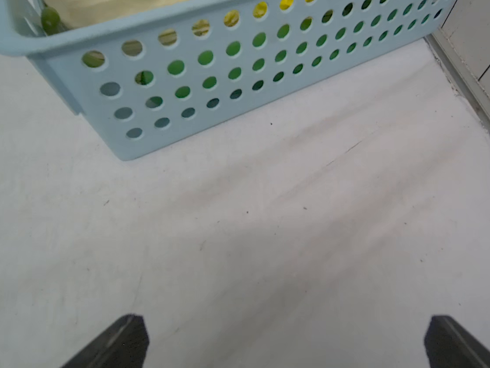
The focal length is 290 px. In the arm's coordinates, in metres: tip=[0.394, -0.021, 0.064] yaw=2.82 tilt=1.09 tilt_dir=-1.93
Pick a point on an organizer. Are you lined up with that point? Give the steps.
Organizer: at (200, 59)
Spot straight below the gripper: (279, 349)
Offset right in the image ≈ -0.046 m
Offset up in the image ≈ 0.114 m
Image right, in the arm's axes = (cos(yaw), sin(yaw)) = (cos(2.82), sin(2.82)) = (-0.949, 0.316)
Image up, in the arm's axes = (-sin(yaw), cos(yaw)) = (-0.316, -0.949)
Move = offset right · image right + offset up · image up = -0.046 · (-0.949, 0.316) + 0.114 · (-0.316, -0.949) = (0.008, -0.123) m
New position = tip + move = (0.394, -0.021) + (0.008, -0.123) = (0.402, -0.144) m
Distance to move = √(0.008² + (-0.123)²) = 0.123 m
Lined up (within 0.02 m)? 0.123 ≥ 0.02, so no
